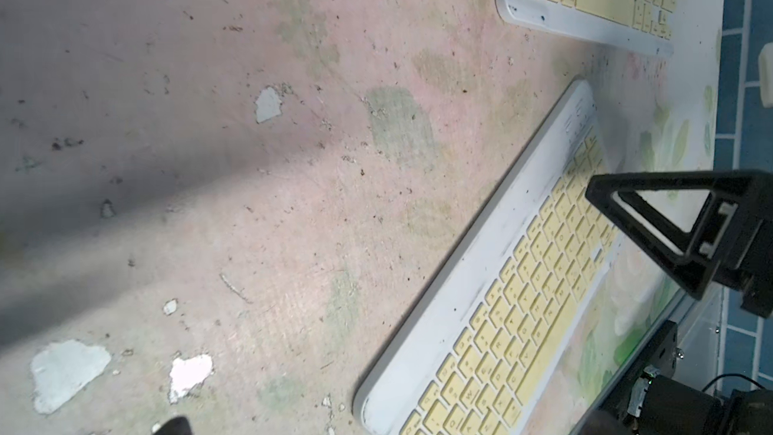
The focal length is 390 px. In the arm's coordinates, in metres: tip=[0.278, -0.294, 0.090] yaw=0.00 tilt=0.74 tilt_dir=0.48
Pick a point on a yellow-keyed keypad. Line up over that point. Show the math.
Yellow-keyed keypad: at (473, 404)
Going straight down, the gripper lands at: (268, 308)
Error right in the picture ≈ 0.125 m
Error up in the picture ≈ -0.092 m
Picture right, in the arm's axes = (cos(yaw), sin(yaw)) = (cos(0.00), sin(0.00)) = (1.000, 0.000)
Picture up, in the arm's axes = (-sin(yaw), cos(yaw)) = (0.000, 1.000)
Move = error right × picture right + error up × picture up = 0.125 × (1.000, 0.000) + (-0.092) × (0.000, 1.000) = (0.125, -0.092) m
Goal = tip + move = (0.278, -0.294) + (0.125, -0.092) = (0.403, -0.386) m
Distance to move = √(0.125² + (-0.092)²) = 0.155 m
Lined up to begin with (within 0.02 m)? 0.155 ≥ 0.02, so no
